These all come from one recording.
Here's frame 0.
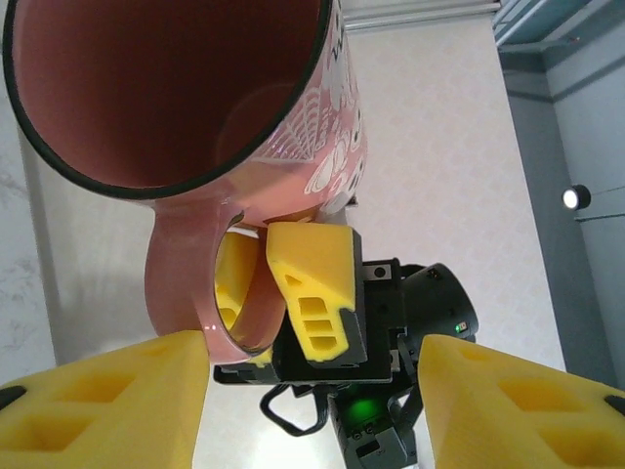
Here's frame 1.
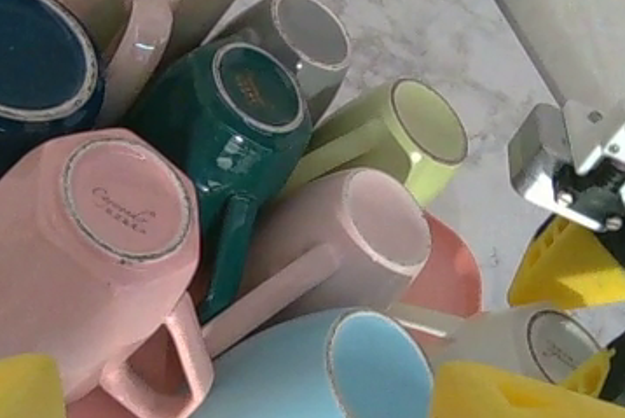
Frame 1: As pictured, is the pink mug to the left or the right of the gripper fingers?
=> Left.
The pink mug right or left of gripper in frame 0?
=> Left.
